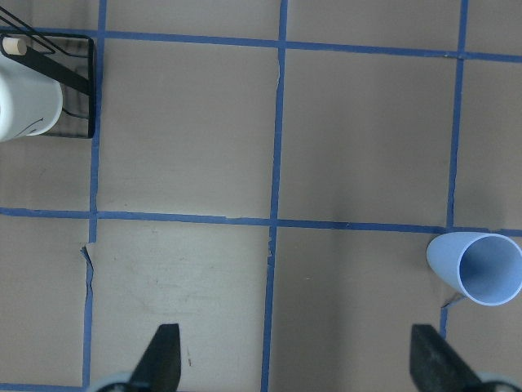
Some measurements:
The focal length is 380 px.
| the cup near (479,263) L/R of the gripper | right |
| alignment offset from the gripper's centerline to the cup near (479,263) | right by 27 cm / down by 7 cm |
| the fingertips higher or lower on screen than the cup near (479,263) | lower |
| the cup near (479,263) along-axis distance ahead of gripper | 33 cm |
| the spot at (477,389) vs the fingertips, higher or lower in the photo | lower |
